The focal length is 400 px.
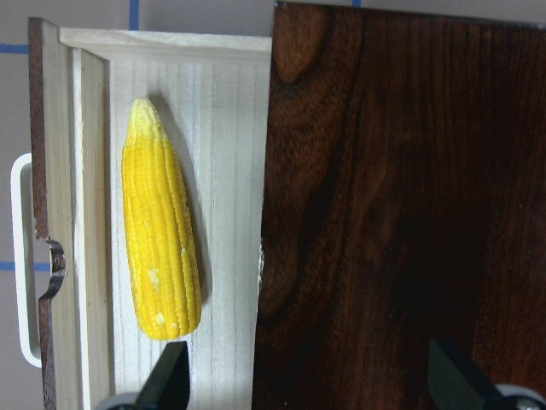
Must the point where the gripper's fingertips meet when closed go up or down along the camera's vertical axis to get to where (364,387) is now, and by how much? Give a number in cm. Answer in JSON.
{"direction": "down", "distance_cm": 6.4}

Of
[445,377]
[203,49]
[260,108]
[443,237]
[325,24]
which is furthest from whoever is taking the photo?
[260,108]

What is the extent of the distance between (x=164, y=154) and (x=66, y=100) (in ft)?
0.245

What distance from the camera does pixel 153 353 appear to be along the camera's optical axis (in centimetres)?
34.9

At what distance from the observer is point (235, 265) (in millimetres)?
337

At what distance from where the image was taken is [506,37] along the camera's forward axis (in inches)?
9.25

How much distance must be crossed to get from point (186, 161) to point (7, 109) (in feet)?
0.840

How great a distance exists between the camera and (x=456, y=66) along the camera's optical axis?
0.778 ft

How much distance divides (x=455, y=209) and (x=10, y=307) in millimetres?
489

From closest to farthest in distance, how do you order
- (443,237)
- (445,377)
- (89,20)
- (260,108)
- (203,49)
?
(445,377) < (443,237) < (203,49) < (260,108) < (89,20)

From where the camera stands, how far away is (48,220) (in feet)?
0.862

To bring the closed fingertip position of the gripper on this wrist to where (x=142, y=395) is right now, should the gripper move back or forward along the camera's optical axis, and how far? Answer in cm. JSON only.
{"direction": "back", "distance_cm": 4.9}

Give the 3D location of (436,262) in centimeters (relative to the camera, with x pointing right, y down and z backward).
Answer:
(10.4, 3.6, -25.5)

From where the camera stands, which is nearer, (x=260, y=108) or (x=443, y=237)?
(x=443, y=237)

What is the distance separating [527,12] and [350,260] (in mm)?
381

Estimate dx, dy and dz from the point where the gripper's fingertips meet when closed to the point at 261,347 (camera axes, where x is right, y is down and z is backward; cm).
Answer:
(-2.1, 3.4, -9.9)

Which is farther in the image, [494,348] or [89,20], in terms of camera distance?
[89,20]

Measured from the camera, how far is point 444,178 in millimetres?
247

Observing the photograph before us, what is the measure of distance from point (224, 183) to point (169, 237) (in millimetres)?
66

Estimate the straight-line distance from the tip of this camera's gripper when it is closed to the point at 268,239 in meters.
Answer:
0.097

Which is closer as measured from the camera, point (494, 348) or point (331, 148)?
point (331, 148)

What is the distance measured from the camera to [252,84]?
0.317m

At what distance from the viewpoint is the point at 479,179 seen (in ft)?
0.813

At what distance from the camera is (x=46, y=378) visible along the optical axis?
27.6 centimetres

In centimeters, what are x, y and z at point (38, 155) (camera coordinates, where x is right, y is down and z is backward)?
(-15.3, -3.3, -25.5)

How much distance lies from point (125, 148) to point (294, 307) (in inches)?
6.59

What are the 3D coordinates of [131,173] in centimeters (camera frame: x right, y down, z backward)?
(-10.4, -2.4, -28.6)
